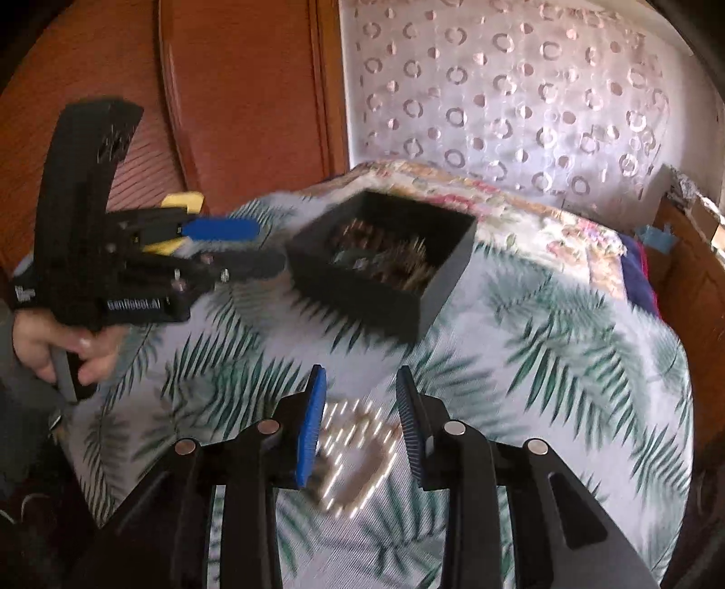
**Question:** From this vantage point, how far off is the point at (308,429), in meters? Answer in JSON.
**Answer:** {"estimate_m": 0.082}

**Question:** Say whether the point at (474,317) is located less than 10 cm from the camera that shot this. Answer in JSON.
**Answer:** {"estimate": false}

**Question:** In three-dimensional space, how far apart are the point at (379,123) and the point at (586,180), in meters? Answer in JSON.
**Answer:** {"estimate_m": 1.590}

